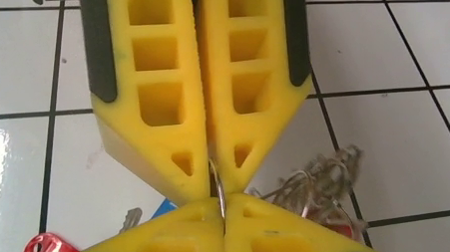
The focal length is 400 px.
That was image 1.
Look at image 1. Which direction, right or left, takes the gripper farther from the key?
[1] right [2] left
[1] right
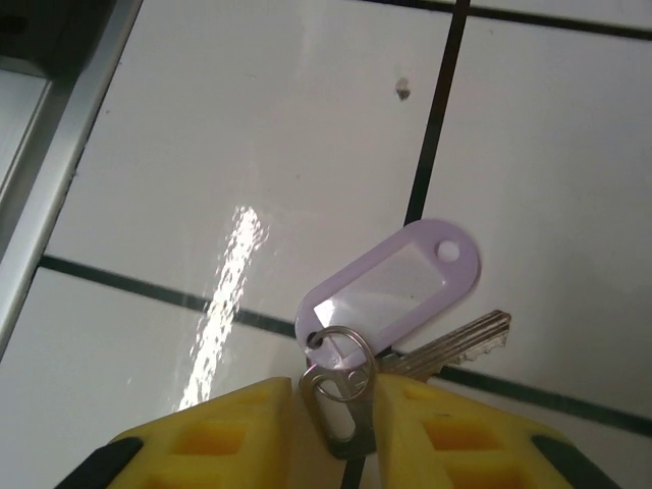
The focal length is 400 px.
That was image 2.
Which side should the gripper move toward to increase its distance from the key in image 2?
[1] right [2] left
[2] left
